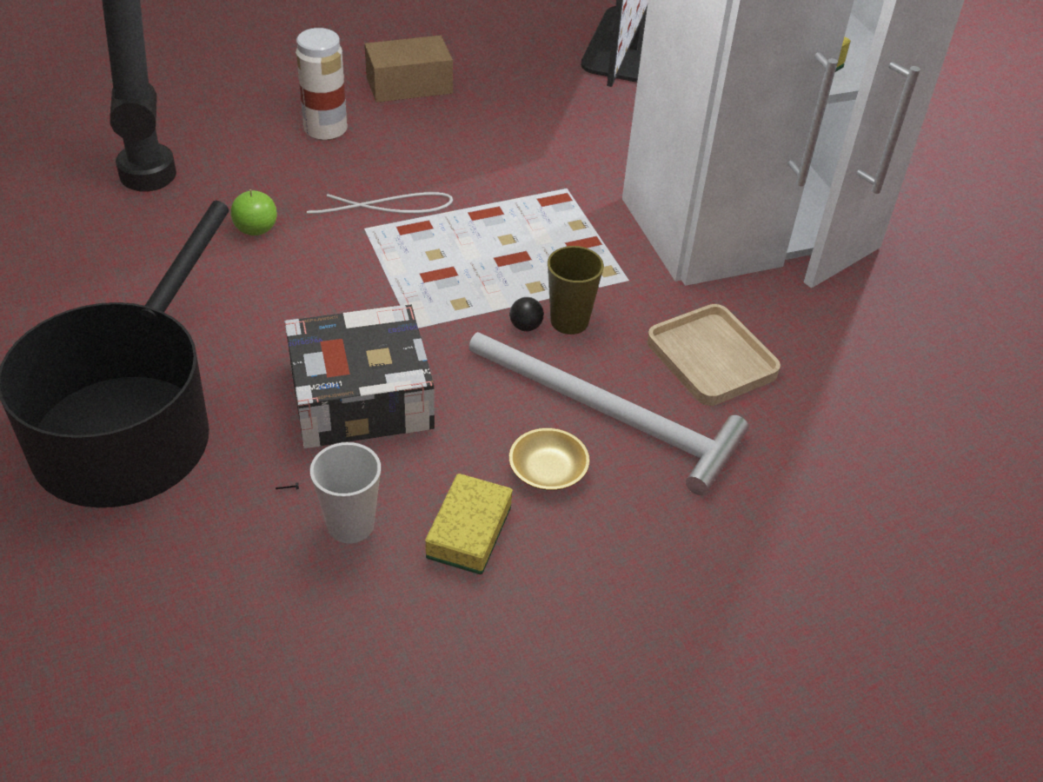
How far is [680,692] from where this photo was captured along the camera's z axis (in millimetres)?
1126

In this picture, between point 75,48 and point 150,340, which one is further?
point 75,48

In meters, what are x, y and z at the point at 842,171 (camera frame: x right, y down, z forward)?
(0.386, -0.264, 1.418)

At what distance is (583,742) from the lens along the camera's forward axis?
1.086 m

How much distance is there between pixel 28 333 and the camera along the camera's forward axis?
1261 mm

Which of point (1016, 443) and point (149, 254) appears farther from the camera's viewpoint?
point (149, 254)

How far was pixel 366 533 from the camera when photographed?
4.033ft

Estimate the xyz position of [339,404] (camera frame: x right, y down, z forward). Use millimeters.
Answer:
(-197, 15, 1280)

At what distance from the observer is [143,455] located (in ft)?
3.974

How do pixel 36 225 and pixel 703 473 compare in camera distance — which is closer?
pixel 703 473

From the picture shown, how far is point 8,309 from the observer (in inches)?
57.14

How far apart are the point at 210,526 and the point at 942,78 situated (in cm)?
139.7

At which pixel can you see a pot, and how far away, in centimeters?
(112, 391), 135.9 centimeters

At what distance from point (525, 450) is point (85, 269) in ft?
2.077

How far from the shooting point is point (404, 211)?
5.309 ft

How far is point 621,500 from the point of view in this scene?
1.286 meters

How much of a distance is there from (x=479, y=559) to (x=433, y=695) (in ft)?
0.481

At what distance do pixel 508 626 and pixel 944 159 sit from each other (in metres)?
1.059

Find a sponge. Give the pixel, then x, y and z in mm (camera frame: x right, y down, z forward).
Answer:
(468,524), at (-54, 137, 1215)
